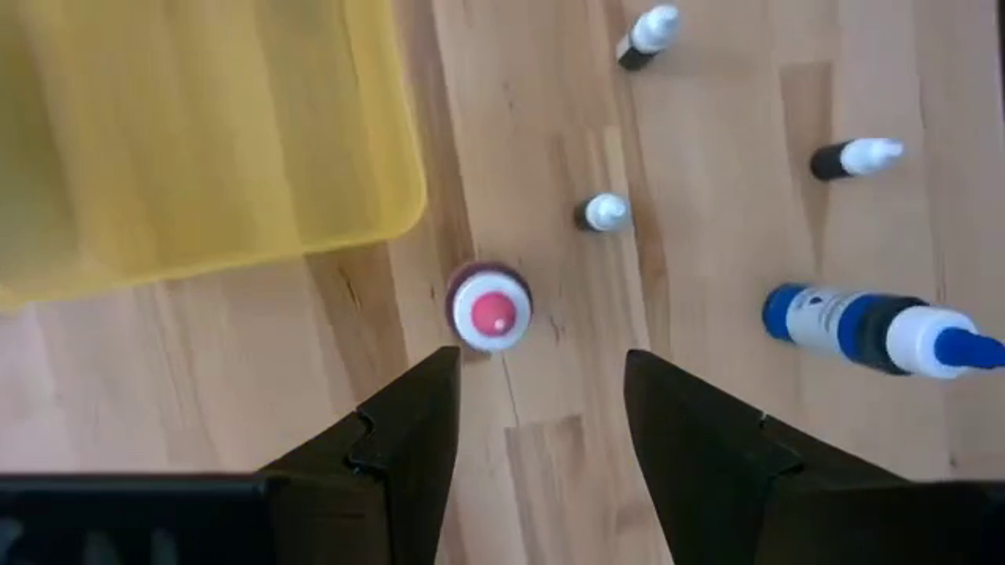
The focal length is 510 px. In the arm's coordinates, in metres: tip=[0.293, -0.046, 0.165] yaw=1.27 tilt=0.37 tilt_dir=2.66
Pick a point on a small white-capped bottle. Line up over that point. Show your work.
Small white-capped bottle: at (867, 156)
Going straight down, the gripper lands at: (524, 345)
Gap right in the picture ≈ 0.173 m
Gap up in the picture ≈ 0.084 m
Picture right, in the arm's axes = (cos(yaw), sin(yaw)) = (cos(1.27), sin(1.27)) = (0.296, 0.955)
Picture up, in the arm's axes = (-sin(yaw), cos(yaw)) = (-0.955, 0.296)
Move = gap right × picture right + gap up × picture up = 0.173 × (0.296, 0.955) + 0.084 × (-0.955, 0.296) = (-0.029, 0.190) m
Target = tip + move = (0.293, -0.046) + (-0.029, 0.190) = (0.264, 0.144) m
Distance to move = √((-0.029)² + 0.190²) = 0.192 m
Lined up already (within 0.02 m)? 0.192 ≥ 0.02, so no
